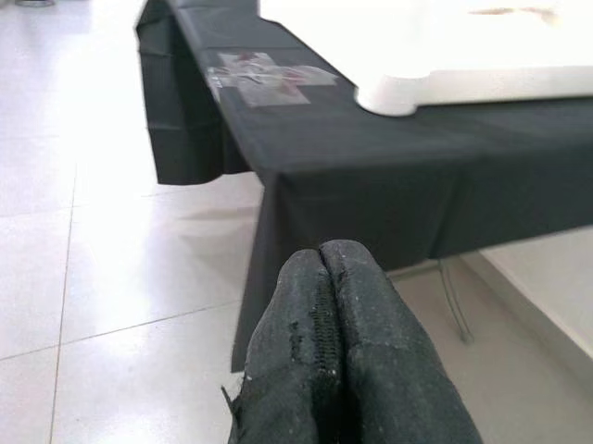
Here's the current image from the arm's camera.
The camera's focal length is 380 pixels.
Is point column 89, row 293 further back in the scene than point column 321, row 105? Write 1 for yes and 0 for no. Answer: 1
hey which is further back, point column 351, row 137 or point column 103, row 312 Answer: point column 103, row 312
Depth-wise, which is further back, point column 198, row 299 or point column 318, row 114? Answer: point column 198, row 299
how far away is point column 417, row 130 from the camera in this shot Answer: about 32.1 cm
